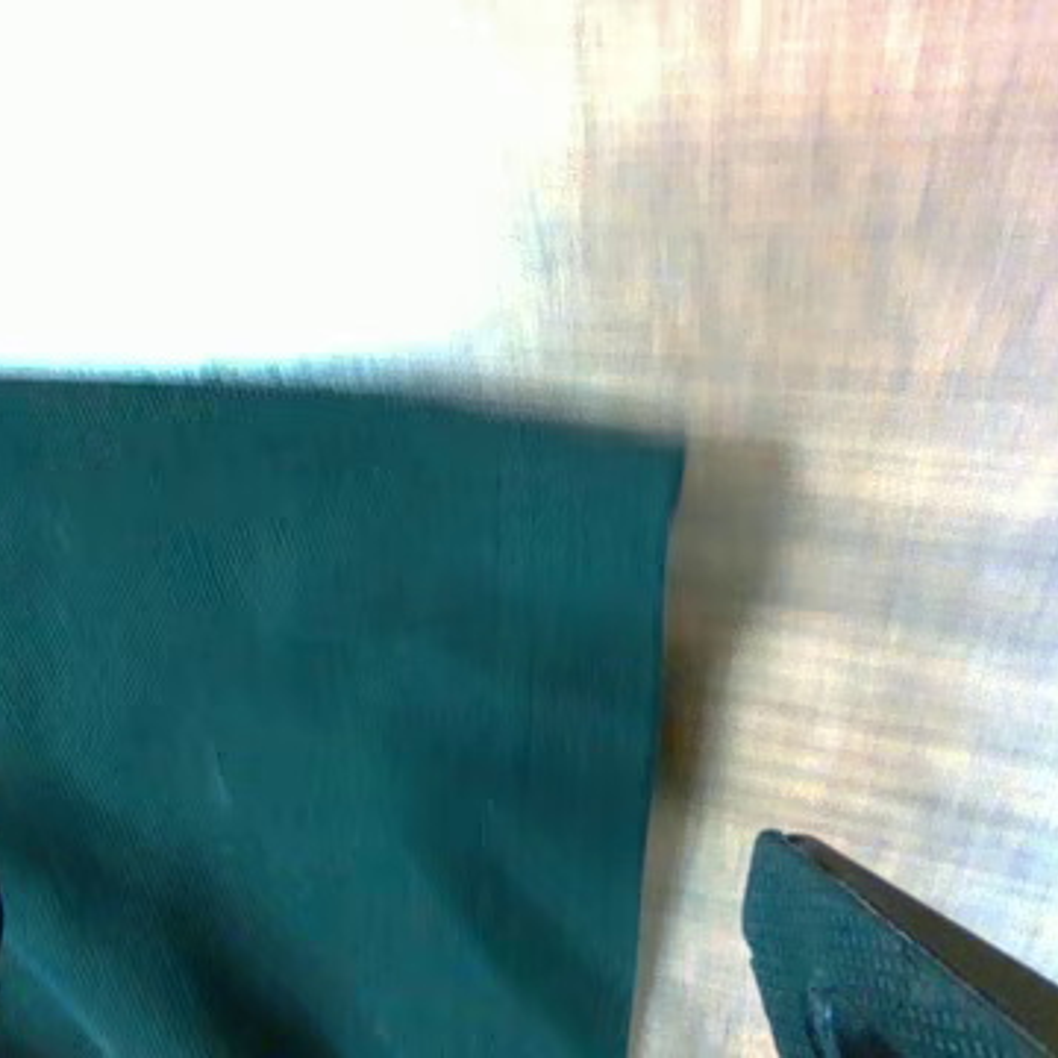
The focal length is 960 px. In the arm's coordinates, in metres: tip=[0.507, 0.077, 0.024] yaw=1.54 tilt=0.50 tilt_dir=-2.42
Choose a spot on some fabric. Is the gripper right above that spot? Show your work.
Fabric: at (210, 633)
Spot straight below the gripper: (478, 778)
Error right in the picture ≈ -0.041 m
Error up in the picture ≈ 0.016 m
Picture right, in the arm's axes = (cos(yaw), sin(yaw)) = (cos(1.54), sin(1.54)) = (0.031, 1.000)
Picture up, in the arm's axes = (-sin(yaw), cos(yaw)) = (-1.000, 0.031)
Move = error right * picture right + error up * picture up = -0.041 * (0.031, 1.000) + 0.016 * (-1.000, 0.031) = (-0.017, -0.041) m
New position = tip + move = (0.507, 0.077) + (-0.017, -0.041) = (0.490, 0.036) m
Distance to move = sqrt((-0.017)^2 + (-0.041)^2) = 0.044 m
Lined up (within 0.02 m)? 0.044 >= 0.02, so no
